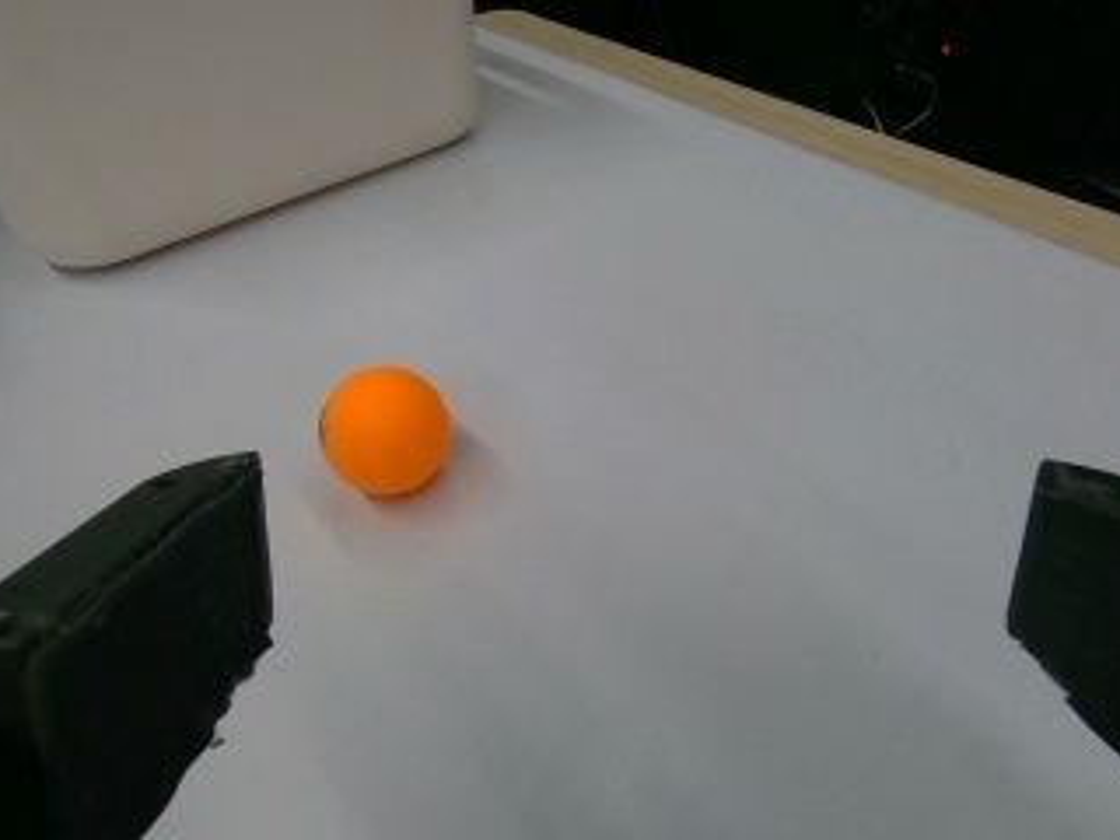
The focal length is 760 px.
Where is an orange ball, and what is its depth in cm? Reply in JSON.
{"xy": [386, 418], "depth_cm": 22.0}
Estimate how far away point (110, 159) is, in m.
0.313
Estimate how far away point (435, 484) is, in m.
0.245
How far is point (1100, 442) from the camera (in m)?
0.247
